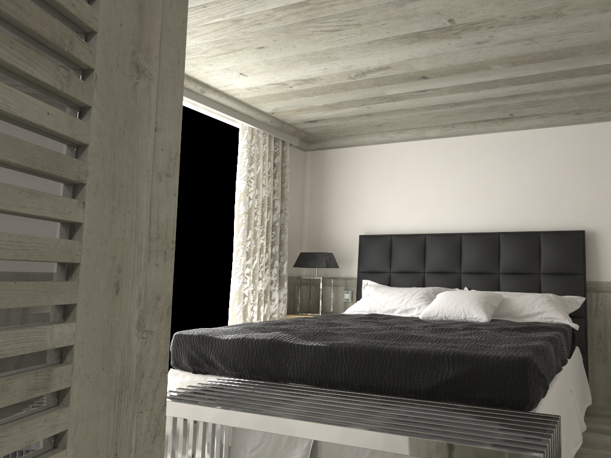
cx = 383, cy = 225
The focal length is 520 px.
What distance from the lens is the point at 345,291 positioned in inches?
238

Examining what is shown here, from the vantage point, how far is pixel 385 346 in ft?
8.98

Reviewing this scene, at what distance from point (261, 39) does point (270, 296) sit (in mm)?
2864

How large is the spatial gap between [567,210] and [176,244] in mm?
3723

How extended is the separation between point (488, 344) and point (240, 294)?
2993 millimetres

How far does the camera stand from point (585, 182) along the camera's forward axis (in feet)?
16.8

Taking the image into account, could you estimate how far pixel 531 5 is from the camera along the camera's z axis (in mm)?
3147

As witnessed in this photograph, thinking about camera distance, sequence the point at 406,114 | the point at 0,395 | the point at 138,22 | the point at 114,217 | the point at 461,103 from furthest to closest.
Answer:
the point at 406,114 > the point at 461,103 > the point at 138,22 > the point at 114,217 > the point at 0,395

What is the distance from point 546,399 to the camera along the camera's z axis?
268cm

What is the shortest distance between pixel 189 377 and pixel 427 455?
186cm

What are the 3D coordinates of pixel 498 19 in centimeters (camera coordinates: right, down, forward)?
(73, -131, 333)

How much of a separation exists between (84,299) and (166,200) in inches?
12.7

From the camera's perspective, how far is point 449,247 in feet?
17.9

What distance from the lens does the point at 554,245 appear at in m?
5.04

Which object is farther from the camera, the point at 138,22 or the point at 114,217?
the point at 138,22

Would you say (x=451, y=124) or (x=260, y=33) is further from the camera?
(x=451, y=124)

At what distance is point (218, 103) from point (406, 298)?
2.53m

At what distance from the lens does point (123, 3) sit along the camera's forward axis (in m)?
0.97

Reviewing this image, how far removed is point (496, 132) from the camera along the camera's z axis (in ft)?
18.1

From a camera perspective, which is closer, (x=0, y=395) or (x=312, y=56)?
(x=0, y=395)

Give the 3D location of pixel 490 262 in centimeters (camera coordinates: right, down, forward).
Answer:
(108, 38, 527)

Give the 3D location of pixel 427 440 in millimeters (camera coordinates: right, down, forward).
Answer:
(158, 780, 1888)

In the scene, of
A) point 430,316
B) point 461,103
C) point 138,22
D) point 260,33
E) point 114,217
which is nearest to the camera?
point 114,217
